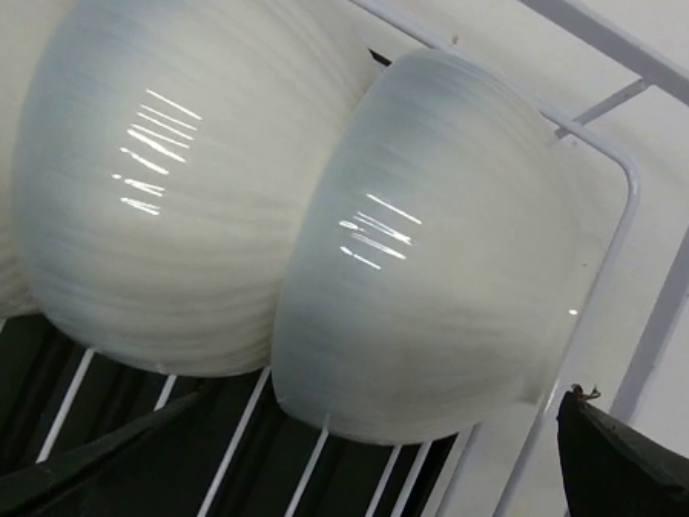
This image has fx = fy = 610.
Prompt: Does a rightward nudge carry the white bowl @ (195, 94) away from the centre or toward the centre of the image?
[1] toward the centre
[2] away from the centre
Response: 1

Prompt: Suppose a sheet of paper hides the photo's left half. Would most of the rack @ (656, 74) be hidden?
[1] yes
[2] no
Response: 2

